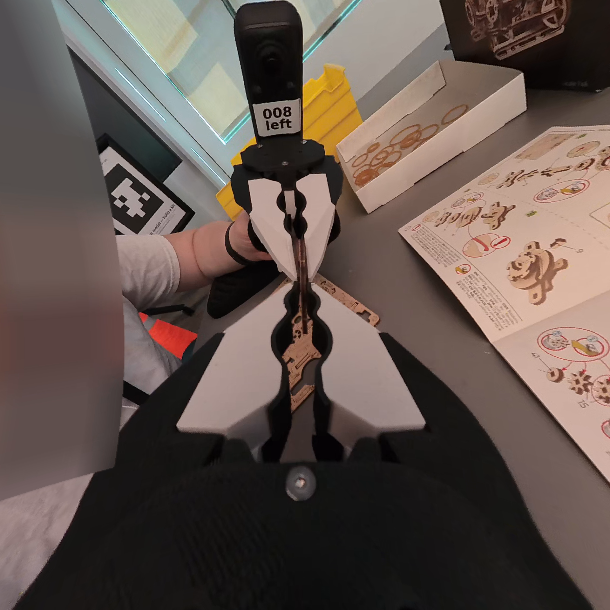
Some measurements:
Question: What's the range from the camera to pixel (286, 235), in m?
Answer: I'd say 0.164 meters.

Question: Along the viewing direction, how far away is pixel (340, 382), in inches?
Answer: 3.0 inches or so.

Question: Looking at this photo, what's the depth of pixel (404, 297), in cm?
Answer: The camera is 21.3 centimeters from pixel (404, 297).

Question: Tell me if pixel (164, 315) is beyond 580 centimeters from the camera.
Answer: Nope.

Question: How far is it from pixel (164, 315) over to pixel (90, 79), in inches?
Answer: Approximately 76.4 inches.

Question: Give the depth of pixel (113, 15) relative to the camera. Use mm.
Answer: 1901 millimeters.

